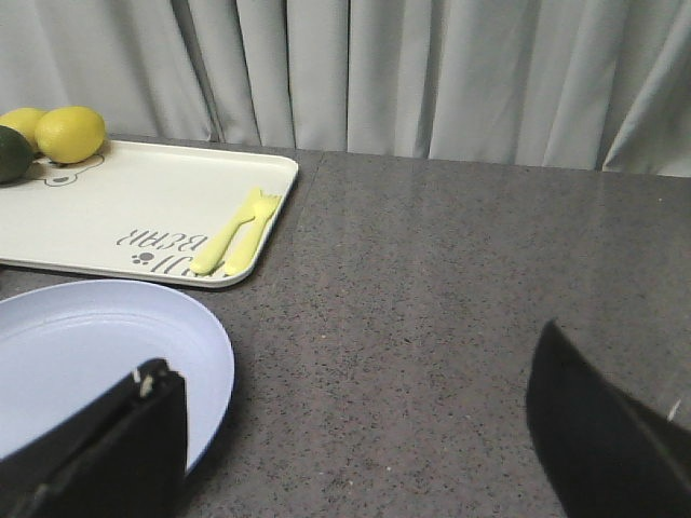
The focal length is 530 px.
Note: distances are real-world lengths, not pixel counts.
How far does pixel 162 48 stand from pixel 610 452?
0.721 metres

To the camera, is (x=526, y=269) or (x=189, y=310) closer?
(x=189, y=310)

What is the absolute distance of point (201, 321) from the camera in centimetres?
40.1

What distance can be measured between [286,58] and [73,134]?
275 mm

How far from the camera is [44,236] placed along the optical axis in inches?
20.82

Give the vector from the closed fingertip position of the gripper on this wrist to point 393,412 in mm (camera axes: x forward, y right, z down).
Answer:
(253, 33, 83)

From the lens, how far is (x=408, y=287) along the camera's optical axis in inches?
19.10

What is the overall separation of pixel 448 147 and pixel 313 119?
0.606 ft

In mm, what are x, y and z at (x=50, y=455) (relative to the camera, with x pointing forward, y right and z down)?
(77, -42, 30)

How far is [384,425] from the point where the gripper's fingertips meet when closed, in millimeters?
261

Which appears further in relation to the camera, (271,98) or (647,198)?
(271,98)

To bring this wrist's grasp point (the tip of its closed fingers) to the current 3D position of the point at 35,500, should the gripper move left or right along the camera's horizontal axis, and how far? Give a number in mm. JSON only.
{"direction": "left", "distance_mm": 41}

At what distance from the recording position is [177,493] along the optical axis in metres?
0.114

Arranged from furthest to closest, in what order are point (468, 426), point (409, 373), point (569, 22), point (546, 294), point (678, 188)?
1. point (678, 188)
2. point (569, 22)
3. point (546, 294)
4. point (409, 373)
5. point (468, 426)

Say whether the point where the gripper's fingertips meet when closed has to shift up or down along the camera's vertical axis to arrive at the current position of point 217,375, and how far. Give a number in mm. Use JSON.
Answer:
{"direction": "down", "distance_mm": 56}

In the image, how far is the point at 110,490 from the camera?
8.6cm

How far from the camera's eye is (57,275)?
484 millimetres

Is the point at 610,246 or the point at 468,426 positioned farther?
the point at 610,246

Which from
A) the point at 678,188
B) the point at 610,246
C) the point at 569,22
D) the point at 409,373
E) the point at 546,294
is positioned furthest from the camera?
the point at 678,188

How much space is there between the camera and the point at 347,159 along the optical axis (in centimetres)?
70.7

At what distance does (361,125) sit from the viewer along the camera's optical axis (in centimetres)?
70.9

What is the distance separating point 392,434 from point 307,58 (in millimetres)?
487

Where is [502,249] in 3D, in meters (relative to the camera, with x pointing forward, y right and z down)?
(0.542, 0.163, 0.003)

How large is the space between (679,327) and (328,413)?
309mm

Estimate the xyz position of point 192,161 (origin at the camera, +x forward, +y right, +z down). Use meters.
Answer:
(0.678, -0.190, -0.108)

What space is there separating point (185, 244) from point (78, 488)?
465mm

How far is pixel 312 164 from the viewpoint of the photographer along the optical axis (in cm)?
69.1
